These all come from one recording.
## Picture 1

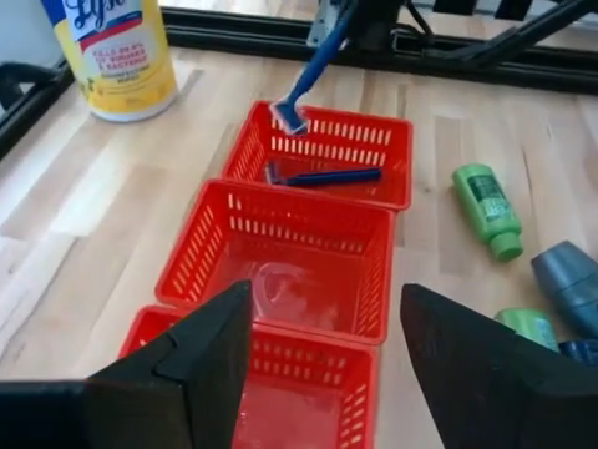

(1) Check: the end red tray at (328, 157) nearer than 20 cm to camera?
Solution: No
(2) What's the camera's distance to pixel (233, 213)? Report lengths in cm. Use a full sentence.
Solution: Looking through the camera, pixel (233, 213) is about 34.9 cm away.
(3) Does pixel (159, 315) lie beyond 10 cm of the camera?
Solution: Yes
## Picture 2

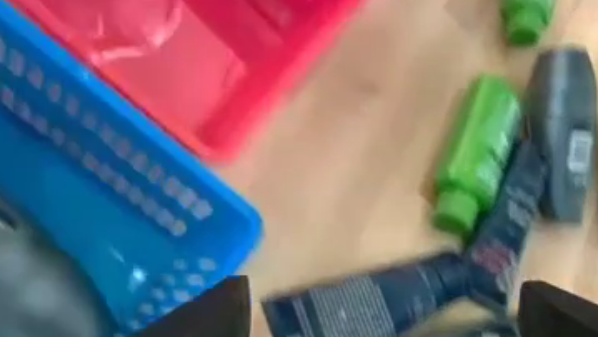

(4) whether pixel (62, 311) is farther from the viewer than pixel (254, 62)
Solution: No
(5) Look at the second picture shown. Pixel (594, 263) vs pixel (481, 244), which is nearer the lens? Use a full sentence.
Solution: Pixel (594, 263) and pixel (481, 244) differ in depth, and the closer of them is pixel (481, 244).
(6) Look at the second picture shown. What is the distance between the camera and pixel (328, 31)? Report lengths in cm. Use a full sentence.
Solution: Pixel (328, 31) appears at a camera distance of 22.5 cm.
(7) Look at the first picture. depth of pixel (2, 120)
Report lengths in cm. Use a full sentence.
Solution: The depth of pixel (2, 120) is 43.9 cm.
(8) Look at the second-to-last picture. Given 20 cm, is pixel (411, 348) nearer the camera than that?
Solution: Yes
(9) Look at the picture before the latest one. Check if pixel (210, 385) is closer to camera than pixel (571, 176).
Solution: Yes
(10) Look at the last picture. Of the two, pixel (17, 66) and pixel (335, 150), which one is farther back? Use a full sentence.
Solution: Measured from the camera, the farther of pixel (17, 66) and pixel (335, 150) is pixel (335, 150).
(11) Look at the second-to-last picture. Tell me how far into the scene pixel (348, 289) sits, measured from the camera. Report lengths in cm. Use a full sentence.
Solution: The depth of pixel (348, 289) is 33.3 cm.
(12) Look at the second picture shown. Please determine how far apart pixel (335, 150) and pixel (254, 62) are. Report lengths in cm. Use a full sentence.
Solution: The straight-line distance between pixel (335, 150) and pixel (254, 62) is 6.1 cm.
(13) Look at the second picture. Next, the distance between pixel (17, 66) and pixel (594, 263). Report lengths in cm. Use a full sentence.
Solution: Pixel (594, 263) lies at a distance from pixel (17, 66) of about 36.0 cm.
